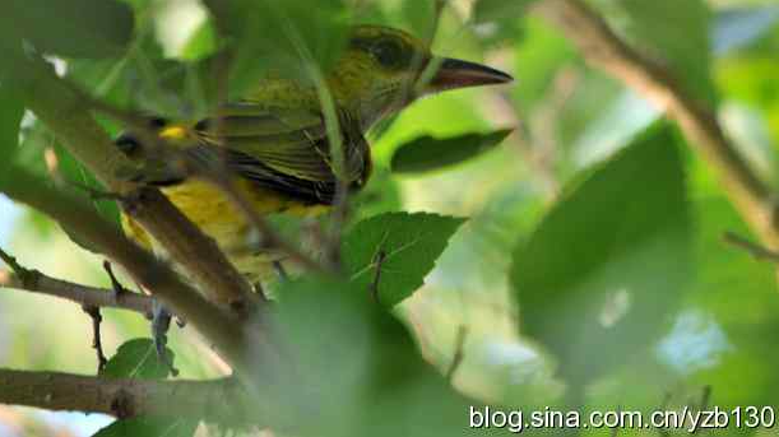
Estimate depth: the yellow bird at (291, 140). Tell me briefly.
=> The distance between the lens and the yellow bird at (291, 140) is 0.633 m.
